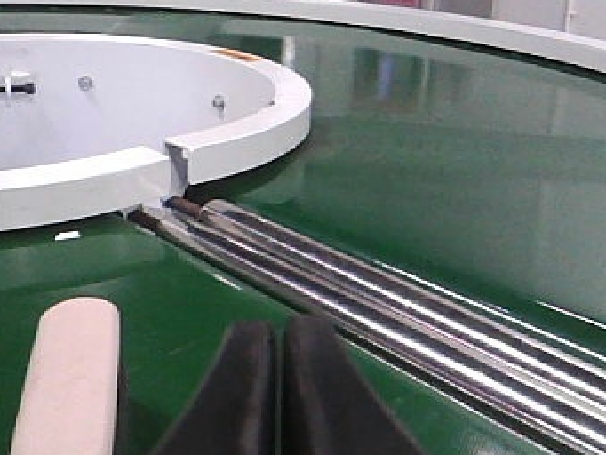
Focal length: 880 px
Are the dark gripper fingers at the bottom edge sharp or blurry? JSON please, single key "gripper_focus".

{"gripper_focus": "blurry"}

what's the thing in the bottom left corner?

It's a pale, off-white bar or stick-shaped object with a rounded end.

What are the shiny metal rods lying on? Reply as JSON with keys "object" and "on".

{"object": "shiny metal rods", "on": "green surface"}

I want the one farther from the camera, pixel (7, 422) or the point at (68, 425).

pixel (7, 422)

